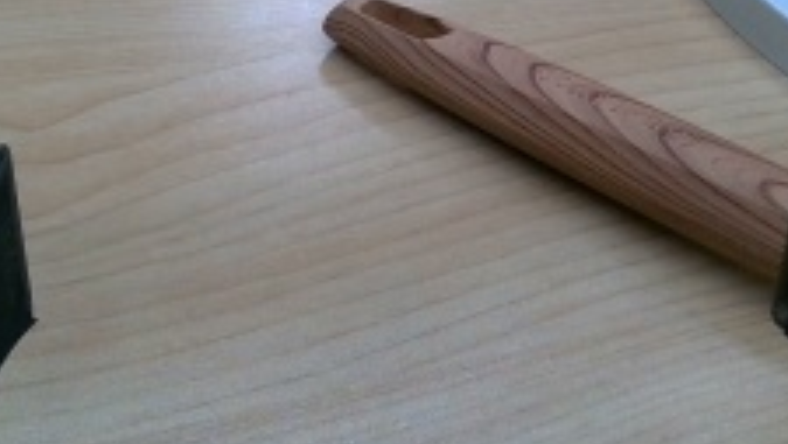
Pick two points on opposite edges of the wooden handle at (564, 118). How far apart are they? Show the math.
Actual size ~ 1.9 cm
Opposite edges: (542, 162), (585, 78)
Size in the image = sqrt((585 - 542)**2 + (162 - 78)**2) = 94 px
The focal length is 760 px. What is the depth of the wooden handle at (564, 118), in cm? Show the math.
Depth = focal length * actual size / size in the image = 760 * 1.9 / 94 = 15.4 cm
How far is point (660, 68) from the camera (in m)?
0.192
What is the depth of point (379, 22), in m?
0.174
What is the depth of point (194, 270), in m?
0.139
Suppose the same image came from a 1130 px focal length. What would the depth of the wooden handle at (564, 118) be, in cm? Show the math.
Depth = focal length * actual size / size in the image = 1130 * 1.9 / 94 = 22.8 cm
